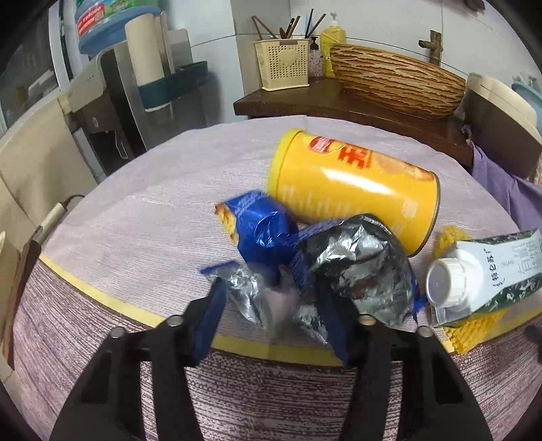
Estimate the camera's range to the point at (194, 135). Give it in centimetres.

Approximately 29.4 centimetres.

Estimate the camera's range to the point at (104, 189). Give it in centimetres.

Approximately 23.6 centimetres.

Estimate the camera's range to the point at (318, 322). Give it in centimetres.

Approximately 9.9 centimetres.

Estimate the camera's range to the point at (422, 223). Give it in centimetres.

Approximately 9.8 centimetres.

